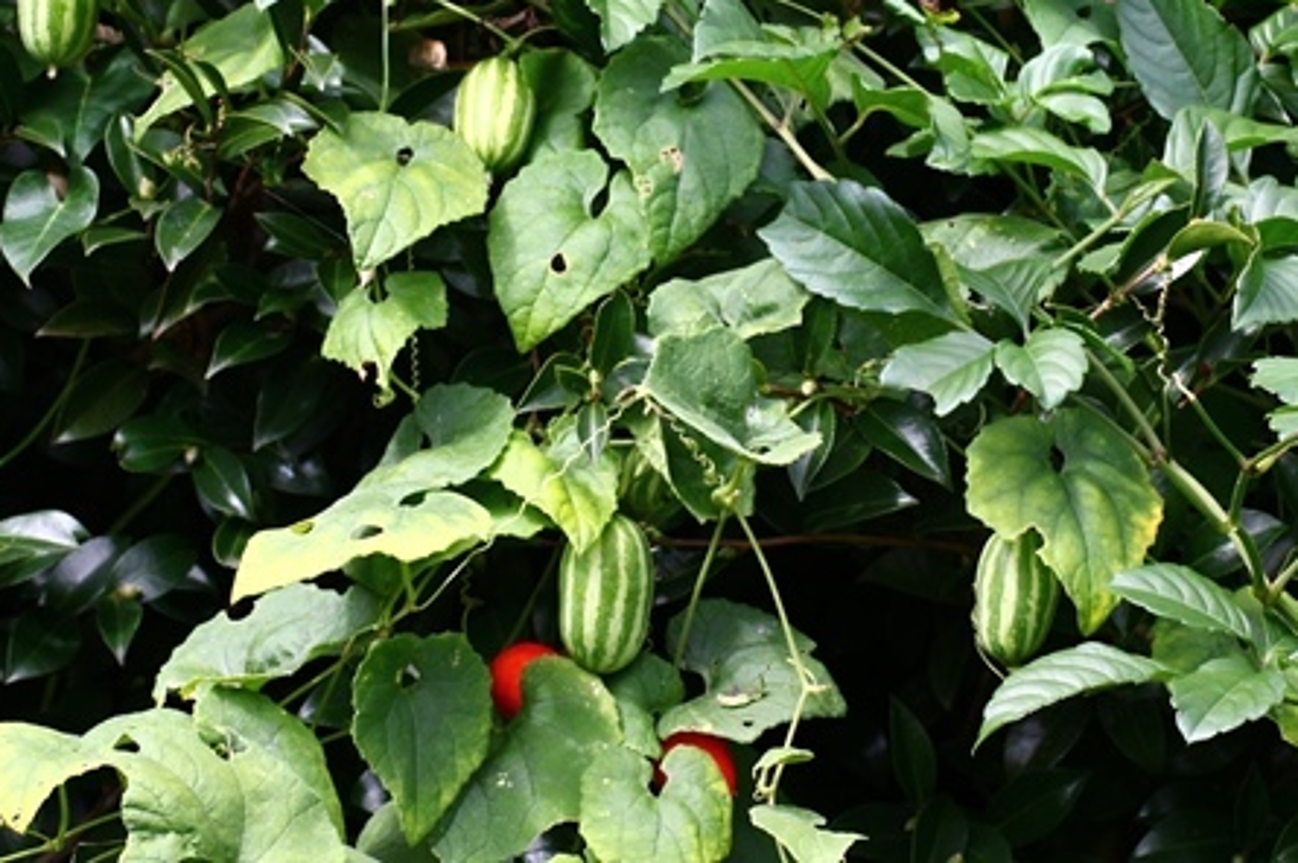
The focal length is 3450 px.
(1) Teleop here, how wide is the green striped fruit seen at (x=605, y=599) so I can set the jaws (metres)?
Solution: 0.03 m
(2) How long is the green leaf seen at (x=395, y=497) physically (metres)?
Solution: 0.12 m
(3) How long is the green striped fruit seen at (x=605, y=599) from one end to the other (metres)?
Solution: 0.06 m
